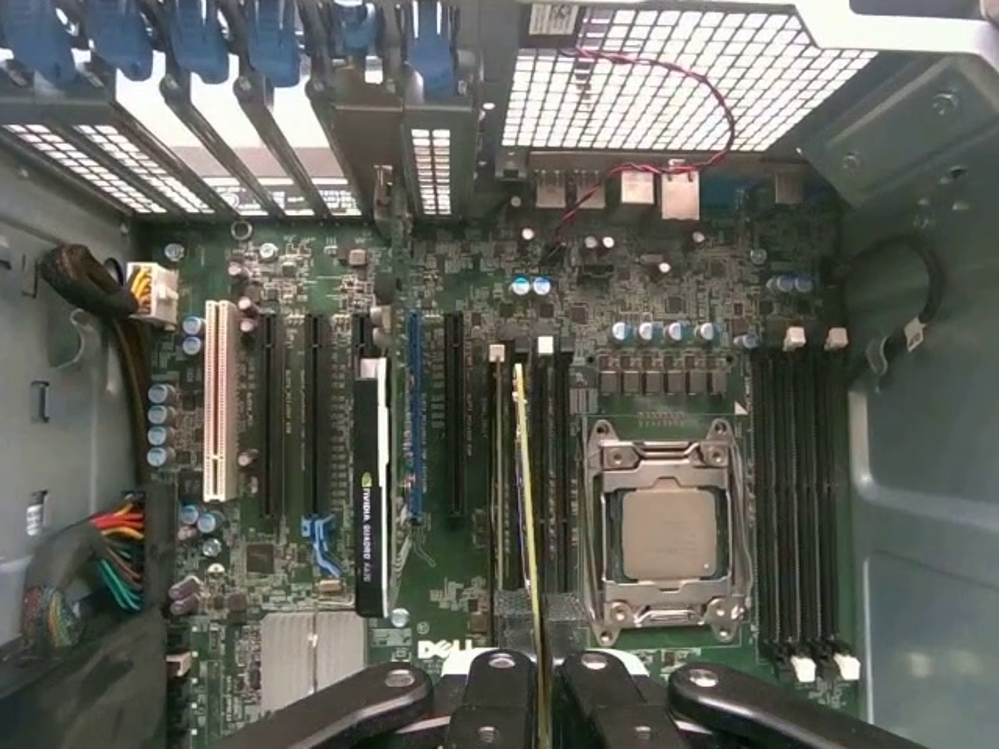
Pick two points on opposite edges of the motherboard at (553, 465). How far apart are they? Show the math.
Actual size ~ 30.4 cm
Endpoints: (167, 486), (836, 451)
Size in pixels = sqrt((836 - 167)**2 + (486 - 451)**2) = 670 px
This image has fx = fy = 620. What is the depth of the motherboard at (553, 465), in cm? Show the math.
Distance from the camera = focal length * actual size / size in pixels = 620 * 30.4 / 670 = 28.1 cm
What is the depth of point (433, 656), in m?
0.276
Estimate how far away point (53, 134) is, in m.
0.190
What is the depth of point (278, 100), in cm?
17.9
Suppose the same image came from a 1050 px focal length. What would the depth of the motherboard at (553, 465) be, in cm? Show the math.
Distance from the camera = focal length * actual size / size in pixels = 1050 * 30.4 / 670 = 47.6 cm
